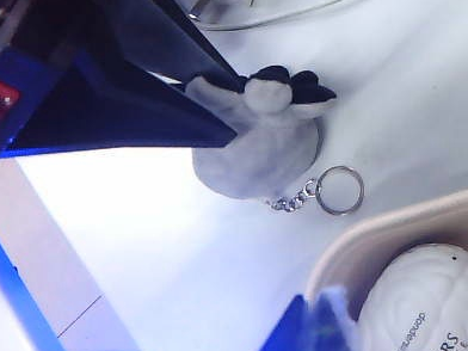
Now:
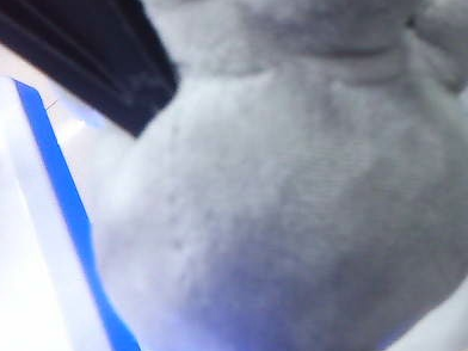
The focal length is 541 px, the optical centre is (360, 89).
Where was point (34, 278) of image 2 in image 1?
out of view
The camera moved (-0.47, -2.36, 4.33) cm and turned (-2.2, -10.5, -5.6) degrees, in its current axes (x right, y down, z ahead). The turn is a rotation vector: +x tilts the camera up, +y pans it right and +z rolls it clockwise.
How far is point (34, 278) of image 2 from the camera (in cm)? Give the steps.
In image 1: out of view, so can't triangulate
Estimated depth ≈ 30.4 cm
